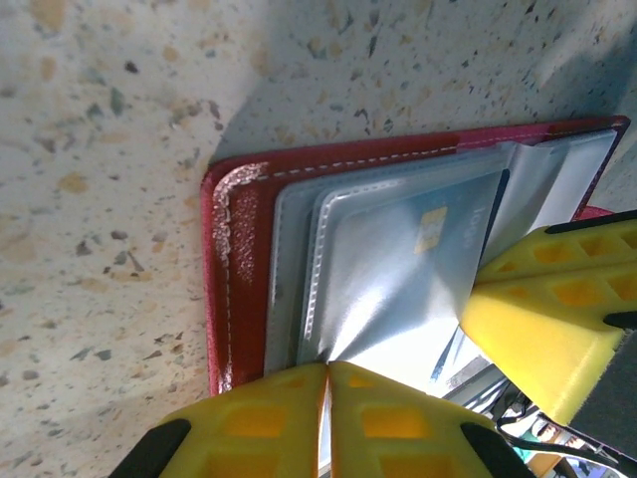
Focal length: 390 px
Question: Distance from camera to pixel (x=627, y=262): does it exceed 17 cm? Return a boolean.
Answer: False

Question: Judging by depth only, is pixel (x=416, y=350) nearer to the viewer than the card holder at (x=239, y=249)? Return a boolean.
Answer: False

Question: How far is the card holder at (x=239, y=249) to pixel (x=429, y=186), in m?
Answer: 0.043 m

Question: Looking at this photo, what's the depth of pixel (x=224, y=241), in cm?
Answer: 6.1 cm

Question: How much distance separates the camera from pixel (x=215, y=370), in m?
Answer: 0.075 m

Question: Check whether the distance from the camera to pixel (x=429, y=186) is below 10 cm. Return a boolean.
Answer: True

